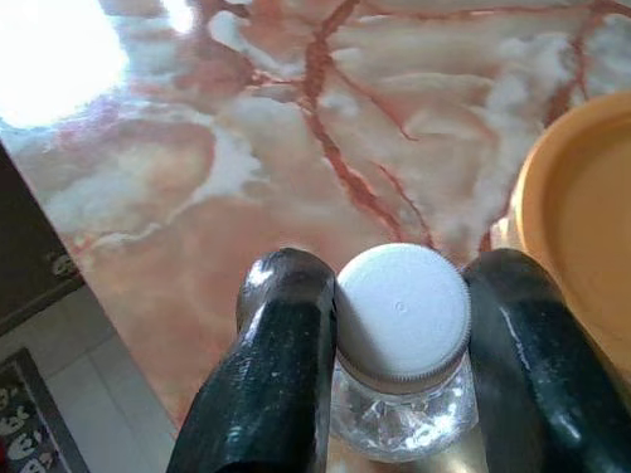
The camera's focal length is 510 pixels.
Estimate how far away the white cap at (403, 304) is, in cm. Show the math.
True span ≈ 2.8 cm
Opposite edges: (403, 244), (403, 391)
Span in pixels = 391 - 244 = 147 px
Depth = focal length × true span / span in pixels = 510 × 2.8 / 147 = 9.7 cm
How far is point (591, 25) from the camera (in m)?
0.291
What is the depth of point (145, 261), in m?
0.232
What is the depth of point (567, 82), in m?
0.273
